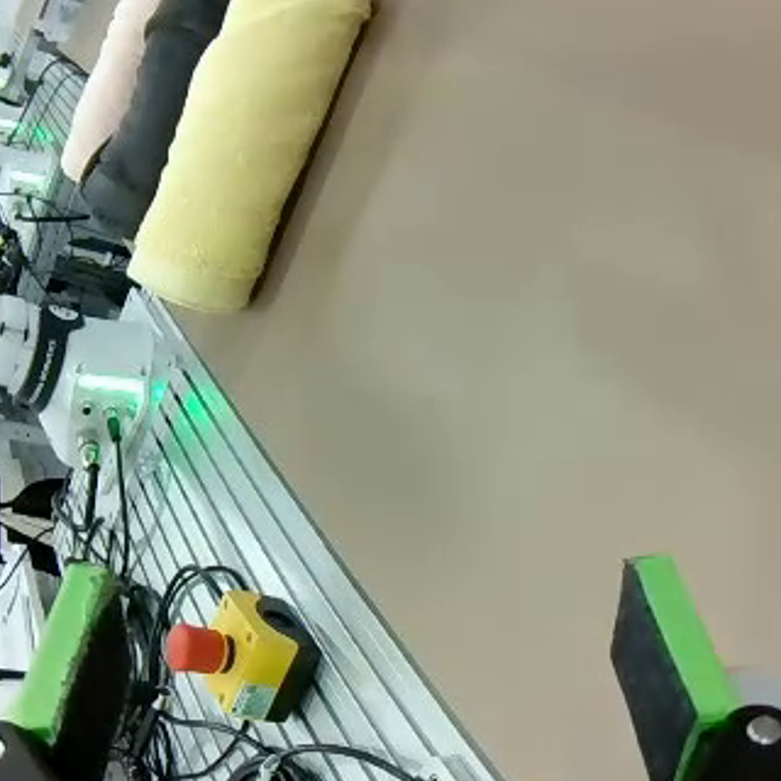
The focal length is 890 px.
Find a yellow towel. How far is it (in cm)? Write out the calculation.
Location: (242, 128)
Endpoints: (183, 109), (307, 161)
Span in the image = √((307 − 183)² + (161 − 109)²) = 134 px
Real span ≈ 7.8 cm
Distance from the camera = focal length × real span ÷ span in the image = 890 × 7.8 ÷ 134 = 51.8 cm
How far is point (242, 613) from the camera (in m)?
0.645
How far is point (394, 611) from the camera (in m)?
0.360
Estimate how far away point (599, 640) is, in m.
0.273
